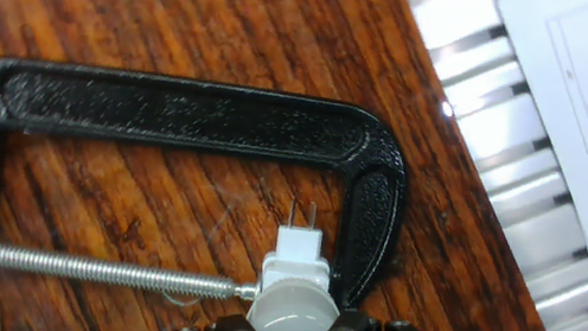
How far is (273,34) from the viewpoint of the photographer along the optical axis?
34.3 centimetres

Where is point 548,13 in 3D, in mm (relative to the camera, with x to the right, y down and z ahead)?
(162, -96, 340)

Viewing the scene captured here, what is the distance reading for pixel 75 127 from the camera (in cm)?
33.4

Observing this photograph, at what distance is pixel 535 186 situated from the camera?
1.137 feet

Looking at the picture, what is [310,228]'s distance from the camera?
340 millimetres

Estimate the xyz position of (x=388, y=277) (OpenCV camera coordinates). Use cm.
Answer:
(6.2, 7.3, 35.0)

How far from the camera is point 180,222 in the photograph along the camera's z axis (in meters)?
0.349

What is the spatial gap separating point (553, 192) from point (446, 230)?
0.074 m

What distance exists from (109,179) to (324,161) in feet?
0.456

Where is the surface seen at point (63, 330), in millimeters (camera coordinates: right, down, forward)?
(-150, 108, 354)

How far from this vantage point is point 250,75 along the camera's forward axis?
345mm

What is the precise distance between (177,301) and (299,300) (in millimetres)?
150

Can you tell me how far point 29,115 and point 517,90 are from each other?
1.010 feet

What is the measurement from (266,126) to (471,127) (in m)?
0.133

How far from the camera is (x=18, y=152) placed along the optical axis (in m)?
0.349

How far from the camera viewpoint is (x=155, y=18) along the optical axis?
344 millimetres

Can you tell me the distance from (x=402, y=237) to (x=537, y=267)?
9.1cm

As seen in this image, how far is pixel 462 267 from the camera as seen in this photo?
348mm

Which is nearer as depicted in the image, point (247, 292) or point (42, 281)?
point (247, 292)
